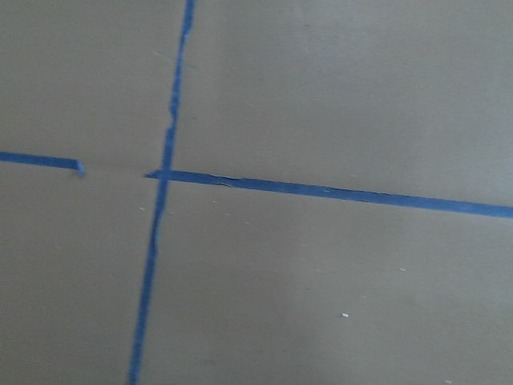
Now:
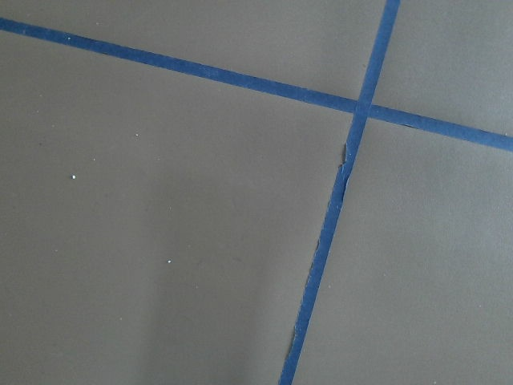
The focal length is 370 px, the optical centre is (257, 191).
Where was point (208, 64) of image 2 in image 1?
[483, 201]
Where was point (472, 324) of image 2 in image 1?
out of view
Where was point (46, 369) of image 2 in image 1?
out of view
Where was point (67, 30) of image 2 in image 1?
[344, 187]
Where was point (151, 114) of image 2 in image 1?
[436, 251]
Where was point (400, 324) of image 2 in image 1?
out of view
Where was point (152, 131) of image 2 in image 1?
[440, 266]
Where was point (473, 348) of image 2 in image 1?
out of view
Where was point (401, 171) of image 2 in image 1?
out of view
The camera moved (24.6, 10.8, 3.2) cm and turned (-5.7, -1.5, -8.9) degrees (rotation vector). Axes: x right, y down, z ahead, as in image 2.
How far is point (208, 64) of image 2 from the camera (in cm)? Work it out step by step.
Same point in image 1: (483, 201)
Lens distortion: small
Without the rotation = (483, 201) rotated by (5.7, 1.5, 8.9) degrees = (494, 200)
Shift in x = 494 - 208 = 286 px
Pixels from centre = 494 - 257 = 237 px
Depth = (focal length · move right - pixels from centre · move ahead) / shift = (370 · 24.6 - 237 · 3.2) / 286 = (9102 - 758.4) / 286 = 8343.6 / 286 = 29.2 cm
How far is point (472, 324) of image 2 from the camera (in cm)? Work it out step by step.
Same point in image 1: out of view, so can't triangulate
Estimated depth ≈ 27.9 cm
